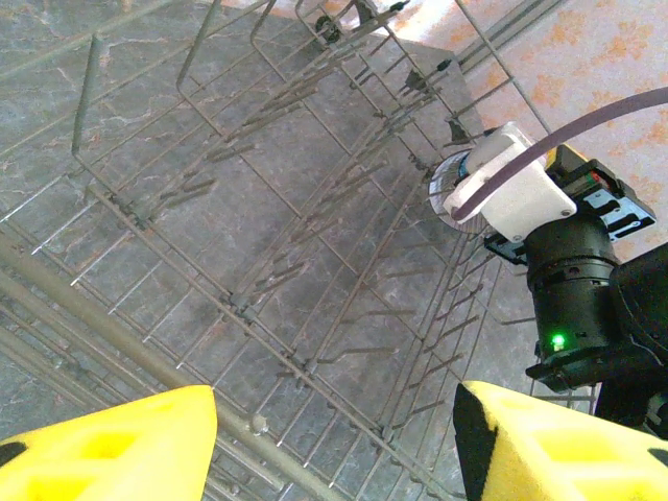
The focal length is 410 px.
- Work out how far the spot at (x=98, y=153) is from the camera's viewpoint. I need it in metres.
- 0.34 metres
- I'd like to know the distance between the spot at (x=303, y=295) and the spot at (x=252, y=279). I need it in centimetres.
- 6 centimetres
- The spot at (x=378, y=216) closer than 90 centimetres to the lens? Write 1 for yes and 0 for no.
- 1
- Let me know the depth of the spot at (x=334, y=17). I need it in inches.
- 20 inches
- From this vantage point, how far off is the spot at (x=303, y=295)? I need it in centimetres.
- 41 centimetres
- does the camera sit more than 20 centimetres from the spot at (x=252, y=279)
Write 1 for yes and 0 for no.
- 1
